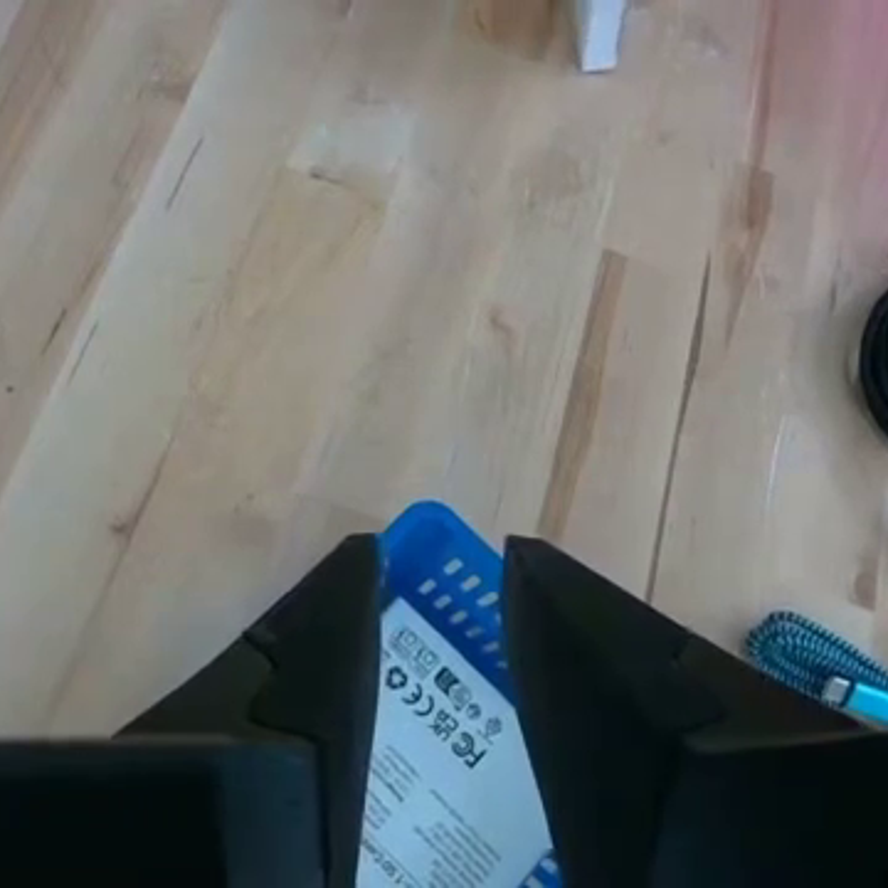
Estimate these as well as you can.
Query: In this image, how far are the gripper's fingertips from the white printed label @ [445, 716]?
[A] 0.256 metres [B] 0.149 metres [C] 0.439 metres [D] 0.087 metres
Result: B
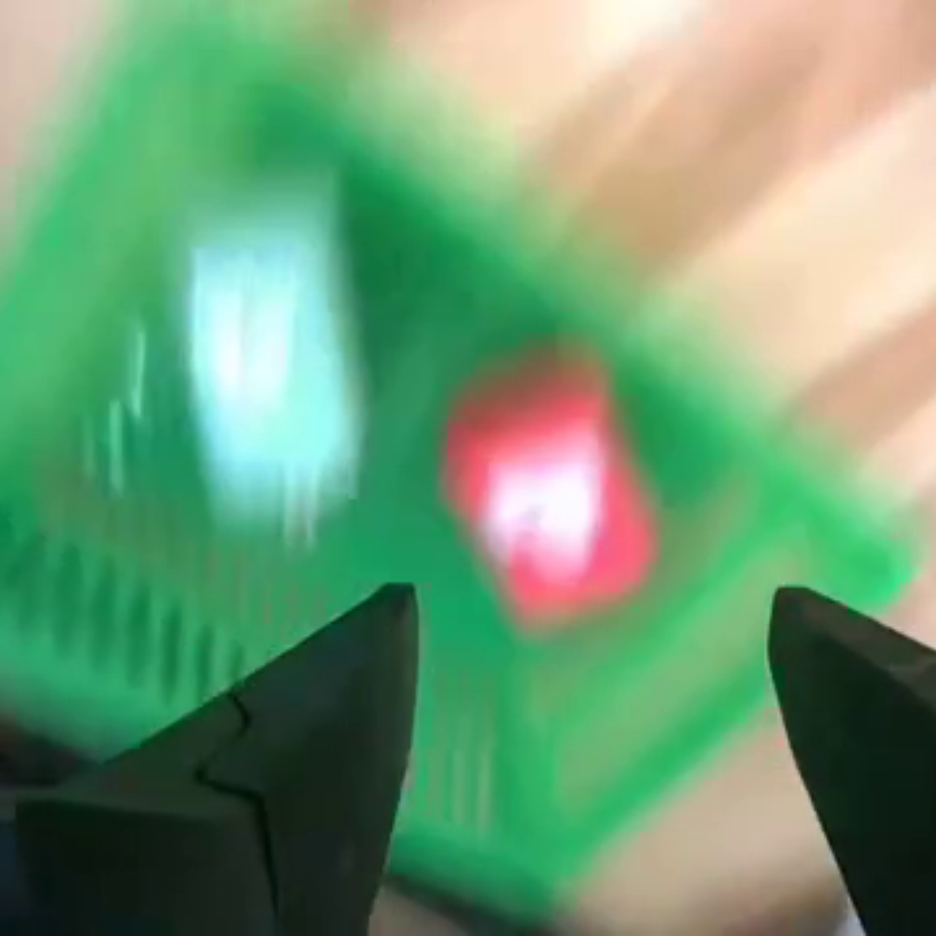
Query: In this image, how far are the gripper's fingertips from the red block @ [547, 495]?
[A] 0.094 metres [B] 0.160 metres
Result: A
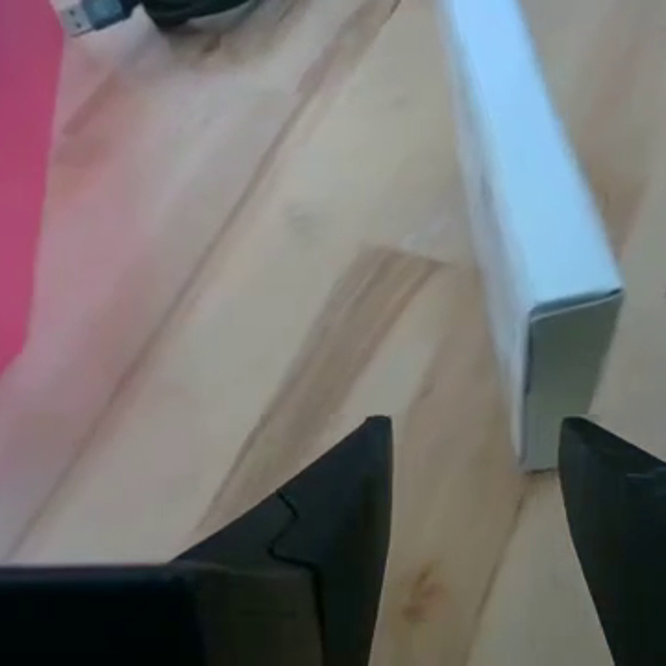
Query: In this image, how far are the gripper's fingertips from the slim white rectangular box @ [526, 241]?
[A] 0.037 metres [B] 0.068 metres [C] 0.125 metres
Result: A
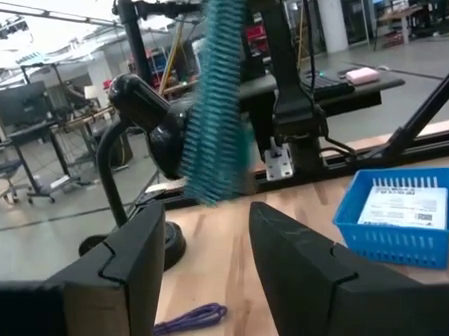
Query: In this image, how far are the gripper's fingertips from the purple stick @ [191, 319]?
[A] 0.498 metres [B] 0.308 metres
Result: B
